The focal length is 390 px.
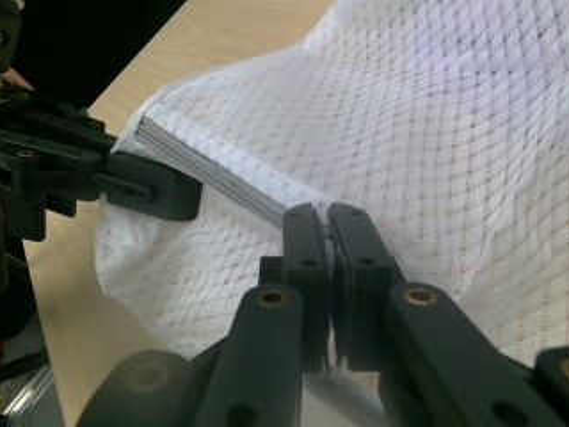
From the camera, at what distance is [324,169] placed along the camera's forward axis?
0.492 ft

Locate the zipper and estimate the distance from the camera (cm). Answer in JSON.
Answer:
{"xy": [216, 178], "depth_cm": 13.2}

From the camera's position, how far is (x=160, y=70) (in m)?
0.370

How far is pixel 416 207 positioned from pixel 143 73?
13.53 inches

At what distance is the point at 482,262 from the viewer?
0.132 meters

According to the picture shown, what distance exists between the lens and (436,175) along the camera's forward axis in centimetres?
14.9

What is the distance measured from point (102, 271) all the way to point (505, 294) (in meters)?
0.153

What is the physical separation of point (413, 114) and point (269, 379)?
14.2cm

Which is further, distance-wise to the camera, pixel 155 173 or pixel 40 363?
pixel 40 363

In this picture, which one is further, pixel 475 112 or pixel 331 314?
pixel 475 112

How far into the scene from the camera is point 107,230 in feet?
0.535

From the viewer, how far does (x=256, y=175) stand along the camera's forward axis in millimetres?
127

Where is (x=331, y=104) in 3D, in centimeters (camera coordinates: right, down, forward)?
(2.2, -5.0, 17.7)

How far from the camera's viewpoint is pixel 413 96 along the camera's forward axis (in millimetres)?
171

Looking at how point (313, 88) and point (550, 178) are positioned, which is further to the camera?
point (313, 88)

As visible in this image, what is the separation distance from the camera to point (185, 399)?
53 mm

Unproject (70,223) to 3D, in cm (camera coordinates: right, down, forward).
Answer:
(-17.6, 0.8, 31.7)

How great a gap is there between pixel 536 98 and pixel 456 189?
4.4cm
